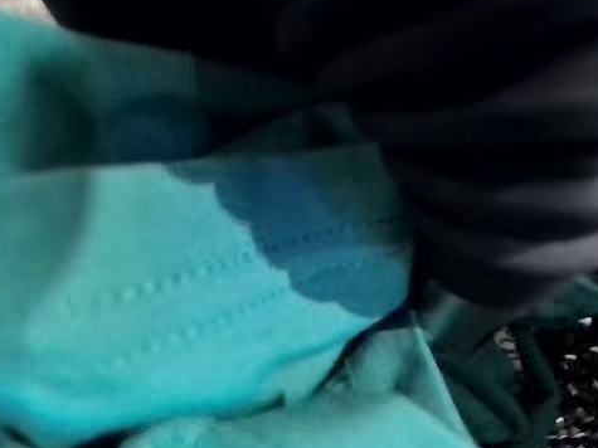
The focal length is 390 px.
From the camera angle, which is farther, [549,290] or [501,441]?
[501,441]

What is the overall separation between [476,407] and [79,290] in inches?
3.69

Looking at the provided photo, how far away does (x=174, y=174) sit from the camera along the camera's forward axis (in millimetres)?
67

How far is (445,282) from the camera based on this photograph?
7.6cm

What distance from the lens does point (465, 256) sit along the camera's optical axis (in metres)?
0.068

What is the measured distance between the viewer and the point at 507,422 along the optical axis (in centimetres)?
10.0

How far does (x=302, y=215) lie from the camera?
0.070m

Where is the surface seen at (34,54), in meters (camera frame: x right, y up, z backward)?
(-0.053, 0.034, -0.081)

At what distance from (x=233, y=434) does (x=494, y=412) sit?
70 mm

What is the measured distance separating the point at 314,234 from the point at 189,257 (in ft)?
0.075

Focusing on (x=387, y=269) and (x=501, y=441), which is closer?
(x=387, y=269)

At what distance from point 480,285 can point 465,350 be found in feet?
0.085

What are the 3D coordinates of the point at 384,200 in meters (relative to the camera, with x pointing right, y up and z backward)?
(0.016, 0.004, -0.073)

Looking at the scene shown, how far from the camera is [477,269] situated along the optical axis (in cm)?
6.8

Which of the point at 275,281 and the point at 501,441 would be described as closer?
the point at 275,281

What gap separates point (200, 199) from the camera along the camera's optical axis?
6.8 cm

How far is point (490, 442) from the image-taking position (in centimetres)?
10.0
